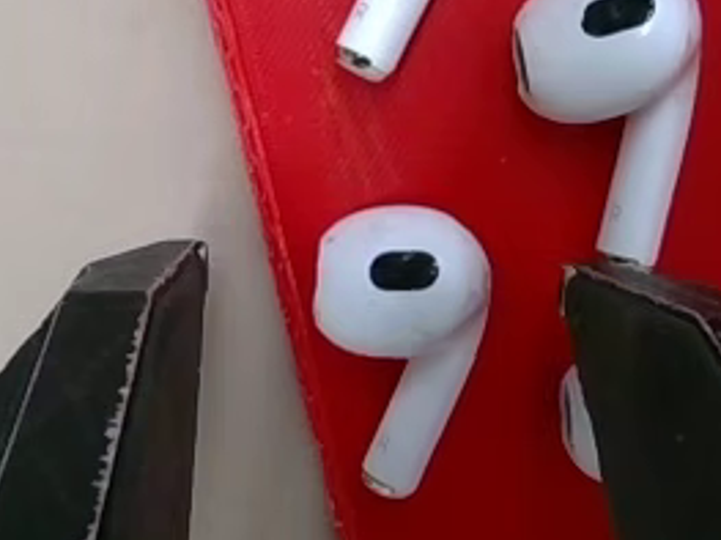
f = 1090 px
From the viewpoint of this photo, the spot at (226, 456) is 0.12 metres away.
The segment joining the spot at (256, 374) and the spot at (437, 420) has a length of 0.02 metres.
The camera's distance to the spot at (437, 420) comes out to 0.11 metres.
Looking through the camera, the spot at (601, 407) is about 0.10 metres away.
